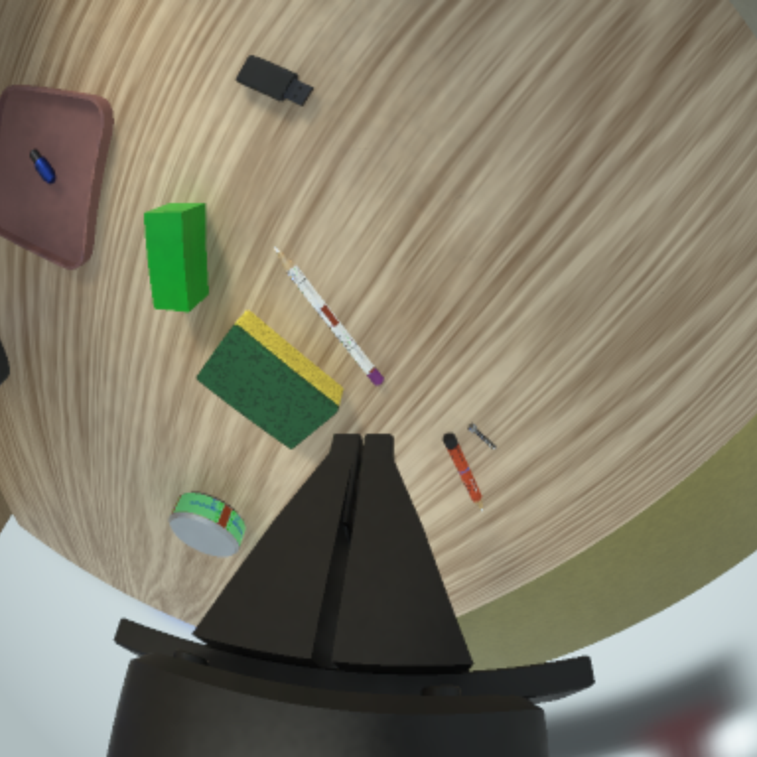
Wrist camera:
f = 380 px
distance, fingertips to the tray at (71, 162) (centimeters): 28.6
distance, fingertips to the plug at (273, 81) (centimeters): 18.7
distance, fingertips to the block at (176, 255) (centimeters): 17.1
